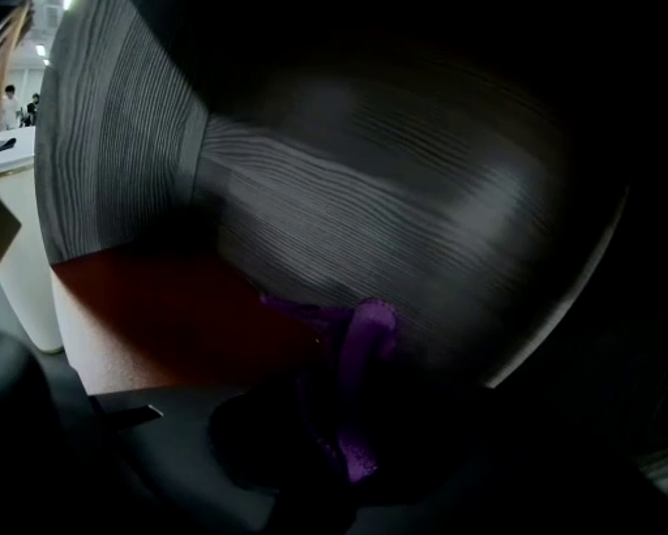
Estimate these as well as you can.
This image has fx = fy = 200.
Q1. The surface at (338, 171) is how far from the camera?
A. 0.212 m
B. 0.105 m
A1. B. 0.105 m

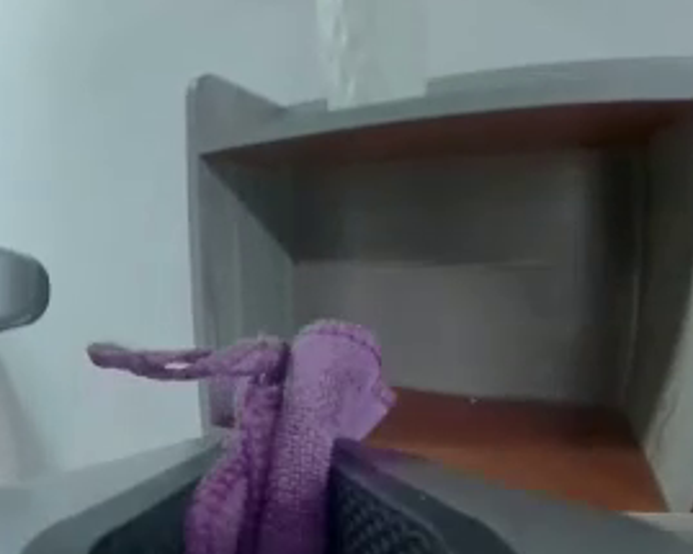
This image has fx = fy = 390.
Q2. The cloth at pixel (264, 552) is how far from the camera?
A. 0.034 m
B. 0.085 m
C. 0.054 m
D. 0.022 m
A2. B. 0.085 m

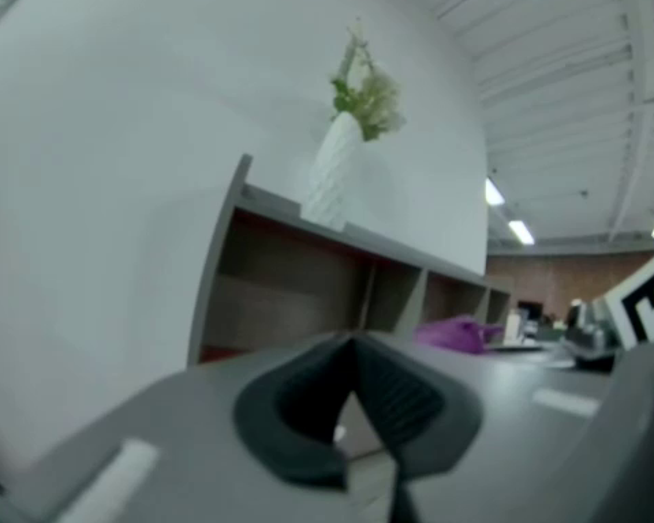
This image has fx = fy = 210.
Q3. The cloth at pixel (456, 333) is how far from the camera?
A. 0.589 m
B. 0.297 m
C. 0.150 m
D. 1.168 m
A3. C. 0.150 m

